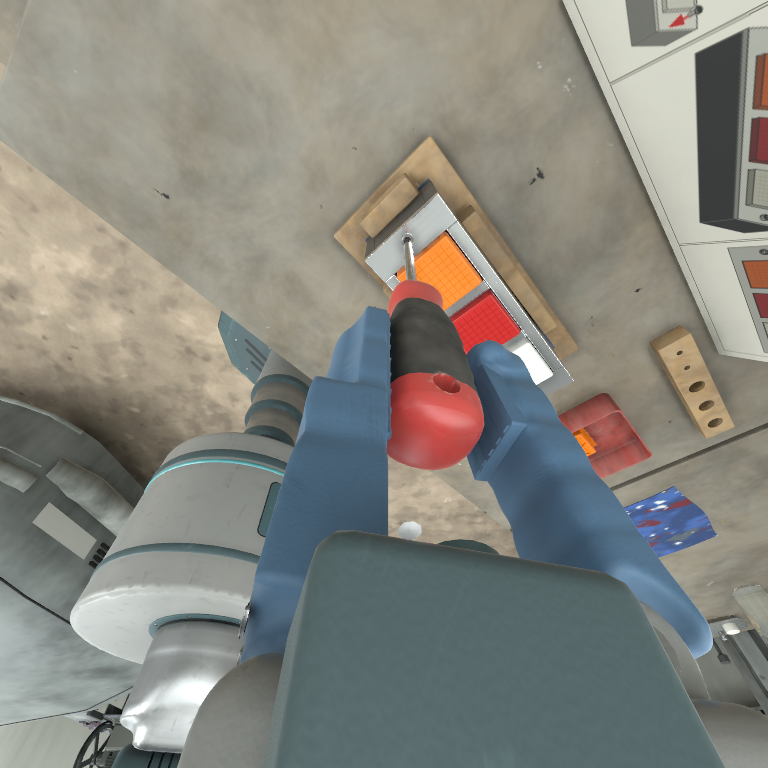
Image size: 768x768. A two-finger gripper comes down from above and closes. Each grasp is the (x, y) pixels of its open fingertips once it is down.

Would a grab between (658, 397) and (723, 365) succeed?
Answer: Yes

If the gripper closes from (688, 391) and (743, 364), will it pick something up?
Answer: No

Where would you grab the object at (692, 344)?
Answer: [[666, 396], [717, 371]]

